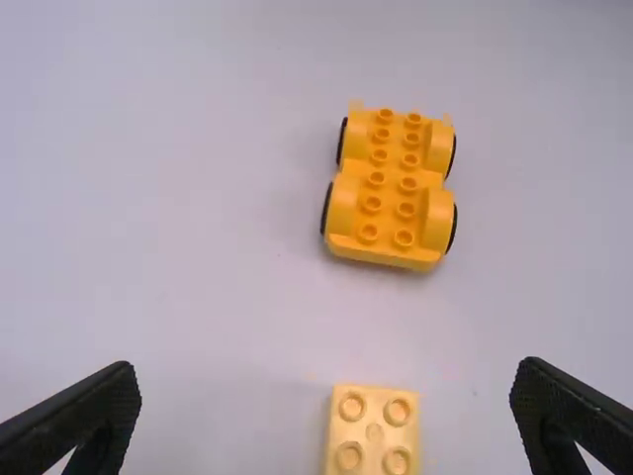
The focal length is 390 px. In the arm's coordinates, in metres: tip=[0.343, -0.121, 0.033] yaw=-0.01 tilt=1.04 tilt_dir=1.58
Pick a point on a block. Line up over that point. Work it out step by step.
Block: pixel (374, 430)
Where the gripper would land: (331, 417)
Gap right in the picture ≈ 0.016 m
Gap up in the picture ≈ -0.004 m
Picture right, in the arm's axes = (cos(yaw), sin(yaw)) = (cos(-0.01), sin(-0.01)) = (1.000, -0.010)
Picture up, in the arm's axes = (-sin(yaw), cos(yaw)) = (0.010, 1.000)
Move = gap right * picture right + gap up * picture up = 0.016 * (1.000, -0.010) + (-0.004) * (0.010, 1.000) = (0.016, -0.004) m
Target = tip + move = (0.343, -0.121) + (0.016, -0.004) = (0.359, -0.125) m
Length of the move = sqrt(0.016^2 + (-0.004)^2) = 0.016 m
Lined up before moving (within 0.02 m)? 0.016 < 0.02, so yes
